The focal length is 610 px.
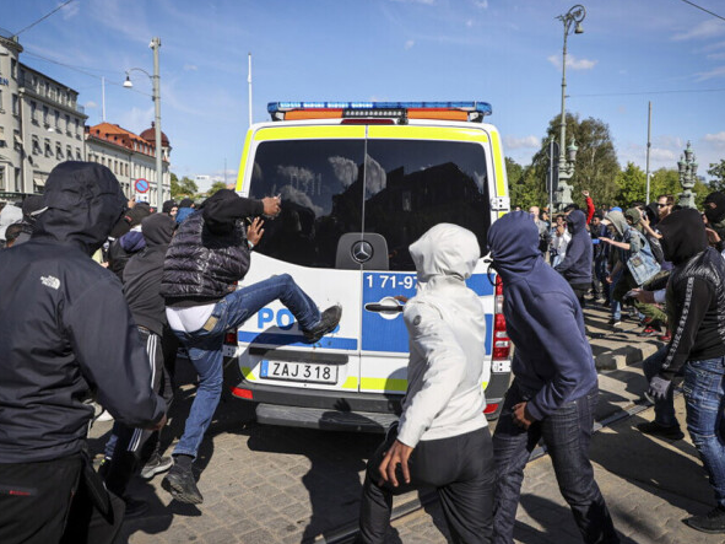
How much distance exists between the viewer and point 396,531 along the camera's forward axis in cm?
356

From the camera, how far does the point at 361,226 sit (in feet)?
13.9

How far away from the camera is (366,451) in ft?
15.9

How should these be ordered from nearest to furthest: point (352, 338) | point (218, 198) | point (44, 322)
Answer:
point (44, 322), point (218, 198), point (352, 338)

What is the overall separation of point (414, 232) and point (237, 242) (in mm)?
1227

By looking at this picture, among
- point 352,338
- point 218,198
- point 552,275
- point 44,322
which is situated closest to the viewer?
point 44,322

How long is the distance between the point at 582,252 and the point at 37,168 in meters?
63.1

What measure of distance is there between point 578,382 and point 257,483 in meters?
2.39

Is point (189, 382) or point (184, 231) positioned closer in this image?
point (184, 231)

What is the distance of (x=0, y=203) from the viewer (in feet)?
142

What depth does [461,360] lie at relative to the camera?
235cm

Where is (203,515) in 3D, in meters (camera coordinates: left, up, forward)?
(0.97, -1.48, 3.71)

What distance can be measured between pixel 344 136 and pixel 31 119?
6569cm

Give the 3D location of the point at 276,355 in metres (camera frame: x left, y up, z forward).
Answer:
(0.61, -0.59, 4.32)

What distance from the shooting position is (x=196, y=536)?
11.4ft

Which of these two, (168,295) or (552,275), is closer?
(552,275)

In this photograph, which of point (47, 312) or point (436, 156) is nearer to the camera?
point (47, 312)

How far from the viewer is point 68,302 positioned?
195 cm

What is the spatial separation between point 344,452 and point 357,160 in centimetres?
227

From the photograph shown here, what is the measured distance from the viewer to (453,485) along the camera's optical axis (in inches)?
95.5

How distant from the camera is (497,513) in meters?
3.01

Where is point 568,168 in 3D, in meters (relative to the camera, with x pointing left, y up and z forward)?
(-6.56, 3.28, 19.53)

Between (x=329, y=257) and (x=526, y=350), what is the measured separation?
1725 millimetres
